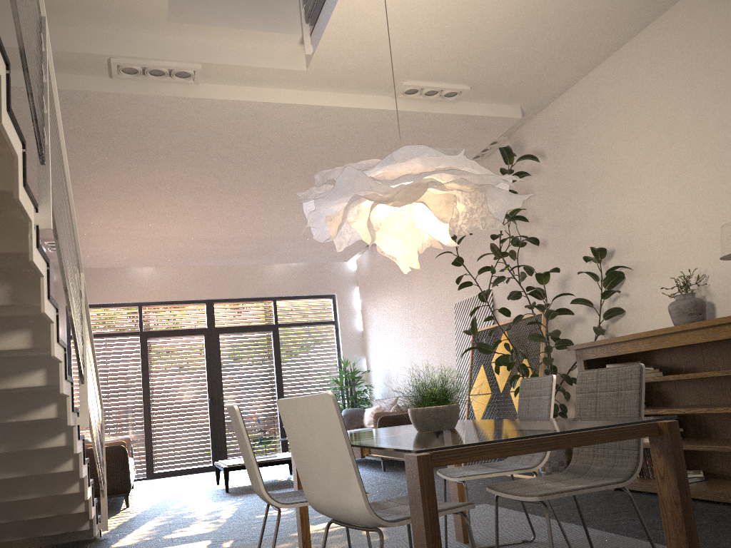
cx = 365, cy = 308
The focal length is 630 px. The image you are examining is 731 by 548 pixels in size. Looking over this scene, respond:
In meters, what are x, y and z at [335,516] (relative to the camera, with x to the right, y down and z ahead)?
(-0.11, 0.75, 2.29)

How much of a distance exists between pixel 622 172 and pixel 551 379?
2.76 m

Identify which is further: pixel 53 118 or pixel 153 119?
pixel 153 119

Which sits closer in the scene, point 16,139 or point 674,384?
point 16,139

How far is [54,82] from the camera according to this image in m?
3.10

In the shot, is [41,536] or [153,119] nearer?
[41,536]

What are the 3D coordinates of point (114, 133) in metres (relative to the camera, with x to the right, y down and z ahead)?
(-2.21, -1.54, 5.56)

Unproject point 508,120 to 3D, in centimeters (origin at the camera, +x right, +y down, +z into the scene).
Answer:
(138, -182, 611)

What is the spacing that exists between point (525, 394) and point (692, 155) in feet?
7.87

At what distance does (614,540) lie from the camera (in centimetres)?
340

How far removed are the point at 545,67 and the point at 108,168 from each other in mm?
4228

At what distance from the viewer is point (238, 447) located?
10.8 metres

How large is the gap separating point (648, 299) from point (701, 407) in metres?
1.07

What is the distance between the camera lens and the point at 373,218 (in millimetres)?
3173

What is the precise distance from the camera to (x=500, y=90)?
5.75 metres

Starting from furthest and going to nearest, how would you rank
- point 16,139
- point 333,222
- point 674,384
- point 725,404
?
point 674,384, point 725,404, point 333,222, point 16,139

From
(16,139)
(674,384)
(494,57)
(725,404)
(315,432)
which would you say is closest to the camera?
(315,432)

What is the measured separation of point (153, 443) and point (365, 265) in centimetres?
469

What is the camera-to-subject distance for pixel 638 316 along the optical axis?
5.17 m

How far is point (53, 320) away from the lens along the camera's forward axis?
3.15 m

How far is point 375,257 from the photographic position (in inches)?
430

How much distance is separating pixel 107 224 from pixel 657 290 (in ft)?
21.0

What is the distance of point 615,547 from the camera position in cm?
325
